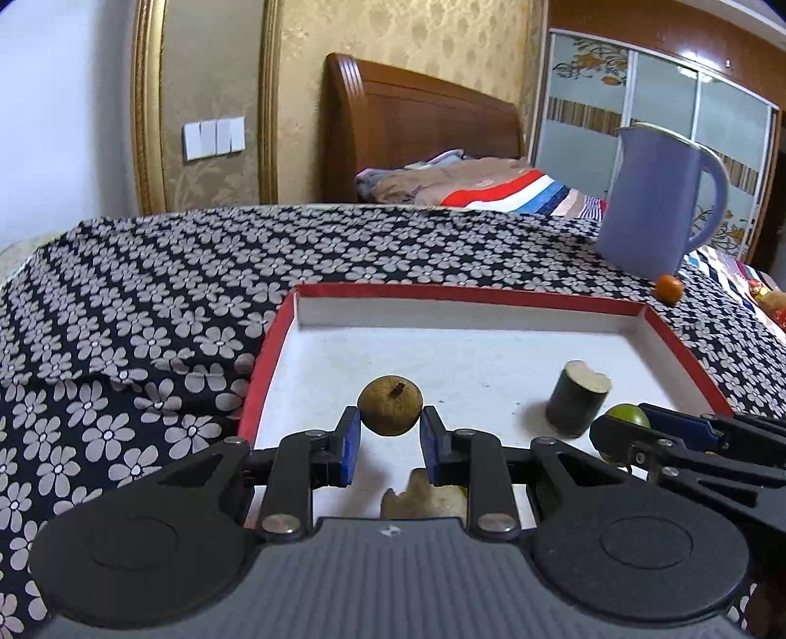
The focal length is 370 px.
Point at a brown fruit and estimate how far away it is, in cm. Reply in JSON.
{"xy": [391, 402], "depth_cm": 15.5}
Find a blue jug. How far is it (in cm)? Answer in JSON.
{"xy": [645, 238], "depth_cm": 44.4}
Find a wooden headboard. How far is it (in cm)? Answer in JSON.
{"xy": [386, 116], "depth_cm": 116.4}
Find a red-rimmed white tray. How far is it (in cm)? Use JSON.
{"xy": [487, 356], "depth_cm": 26.2}
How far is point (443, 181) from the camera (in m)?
1.140
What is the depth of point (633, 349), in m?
0.286
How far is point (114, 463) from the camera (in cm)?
15.6
